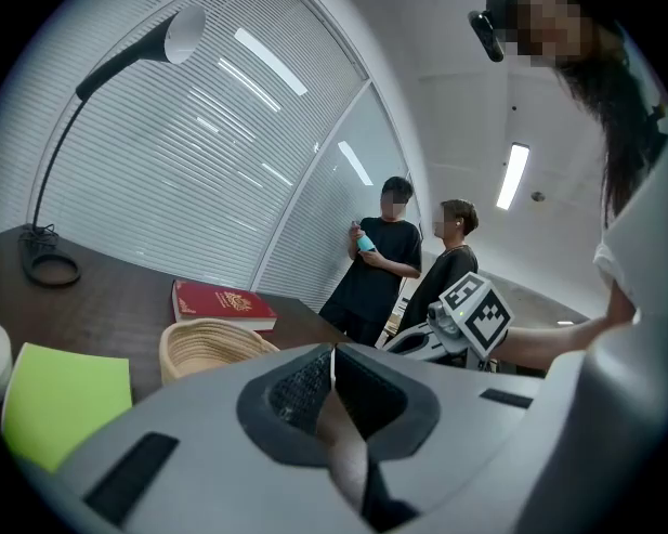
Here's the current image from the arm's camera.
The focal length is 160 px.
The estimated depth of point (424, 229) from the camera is 2998 mm.
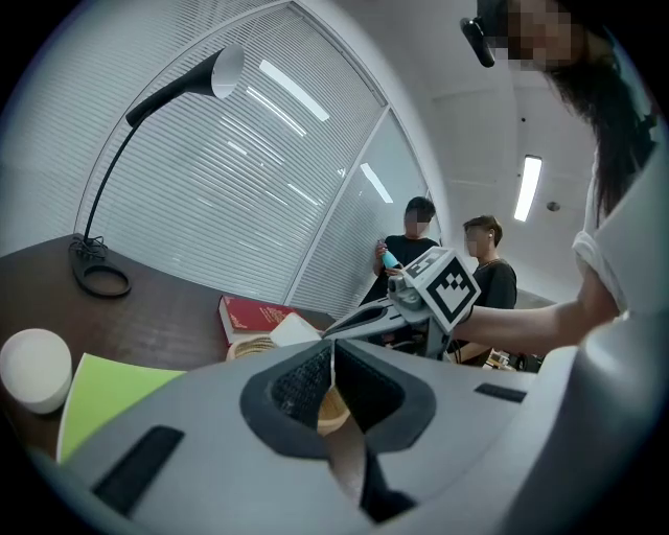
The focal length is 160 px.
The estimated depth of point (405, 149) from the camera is 1177 mm.
